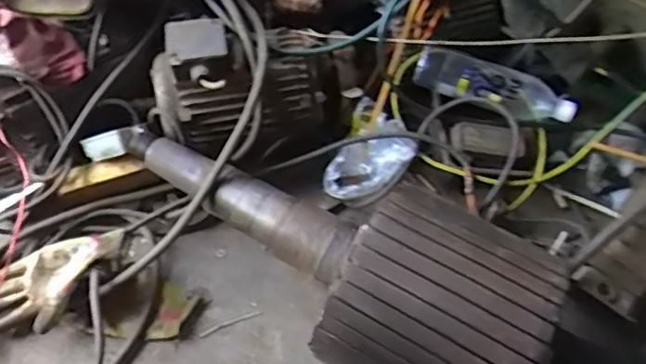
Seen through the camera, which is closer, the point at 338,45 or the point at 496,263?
the point at 496,263

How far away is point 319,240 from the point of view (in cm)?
69.7

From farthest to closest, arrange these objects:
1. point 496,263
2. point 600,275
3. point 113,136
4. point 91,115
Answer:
1. point 91,115
2. point 113,136
3. point 600,275
4. point 496,263

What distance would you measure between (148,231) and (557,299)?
1.885 ft

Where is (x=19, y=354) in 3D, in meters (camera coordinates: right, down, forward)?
(-0.407, 0.231, 0.772)

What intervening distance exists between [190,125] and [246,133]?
8.1 centimetres

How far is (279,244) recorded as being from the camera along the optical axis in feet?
2.364

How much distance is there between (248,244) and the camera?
86.2cm

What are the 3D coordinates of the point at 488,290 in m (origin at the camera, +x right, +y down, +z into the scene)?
(0.165, 0.108, 0.574)

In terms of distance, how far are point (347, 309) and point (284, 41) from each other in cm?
43.6

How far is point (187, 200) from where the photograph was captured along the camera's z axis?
0.854 m

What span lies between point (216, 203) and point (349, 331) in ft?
0.854

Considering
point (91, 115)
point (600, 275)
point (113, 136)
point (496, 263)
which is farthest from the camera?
point (91, 115)

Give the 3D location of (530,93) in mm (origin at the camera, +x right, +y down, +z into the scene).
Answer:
(298, -127, 829)

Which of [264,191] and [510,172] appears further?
[510,172]

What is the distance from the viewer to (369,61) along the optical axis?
38.21 inches

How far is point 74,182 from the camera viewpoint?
2.822 ft

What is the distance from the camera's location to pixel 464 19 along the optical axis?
892 mm

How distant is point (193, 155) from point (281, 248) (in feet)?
0.586

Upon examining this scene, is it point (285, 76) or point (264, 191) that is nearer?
point (264, 191)

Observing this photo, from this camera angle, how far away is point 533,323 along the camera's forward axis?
1.815 ft

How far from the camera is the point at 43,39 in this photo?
81.9cm

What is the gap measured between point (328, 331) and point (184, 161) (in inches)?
12.17
